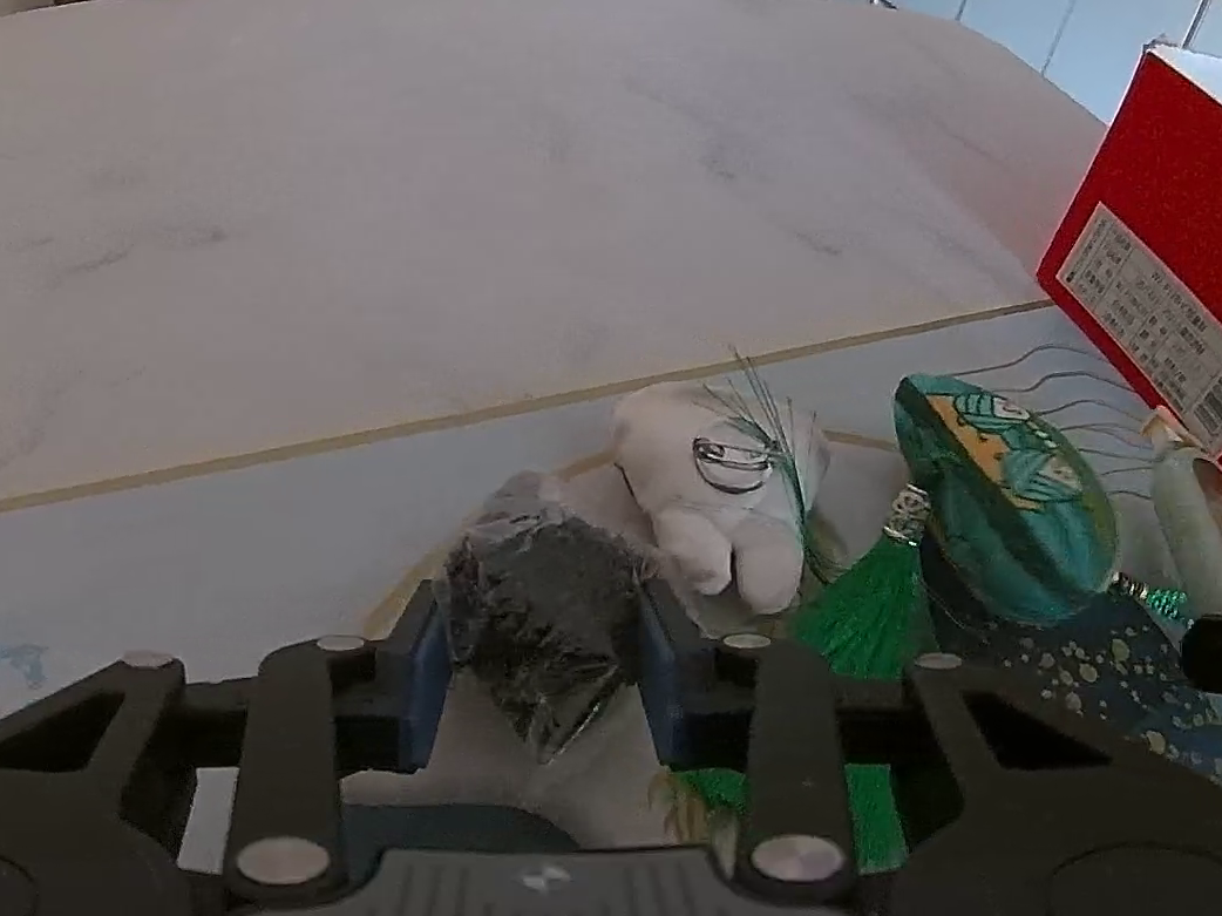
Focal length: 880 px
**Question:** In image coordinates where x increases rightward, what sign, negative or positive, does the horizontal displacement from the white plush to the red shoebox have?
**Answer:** positive

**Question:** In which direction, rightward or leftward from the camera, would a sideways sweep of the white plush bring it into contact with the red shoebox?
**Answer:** rightward

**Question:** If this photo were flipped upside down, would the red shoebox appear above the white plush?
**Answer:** no

